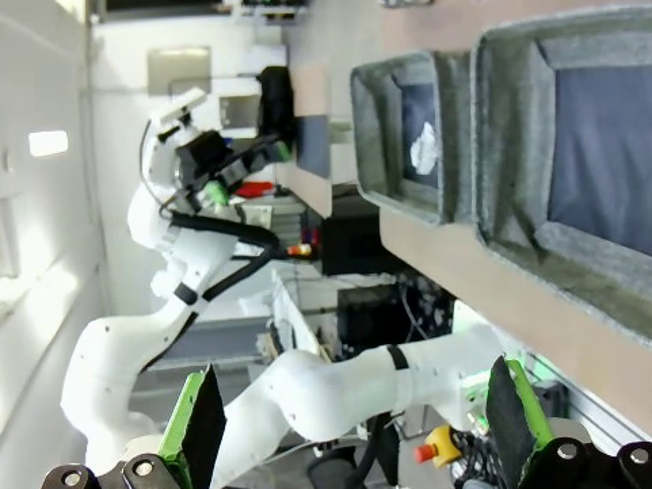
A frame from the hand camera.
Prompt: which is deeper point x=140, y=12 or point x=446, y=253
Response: point x=140, y=12

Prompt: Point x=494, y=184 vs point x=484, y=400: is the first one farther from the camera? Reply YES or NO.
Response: NO

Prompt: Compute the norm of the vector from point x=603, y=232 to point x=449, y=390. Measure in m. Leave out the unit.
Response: 0.480

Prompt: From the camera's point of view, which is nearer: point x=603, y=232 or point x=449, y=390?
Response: point x=603, y=232

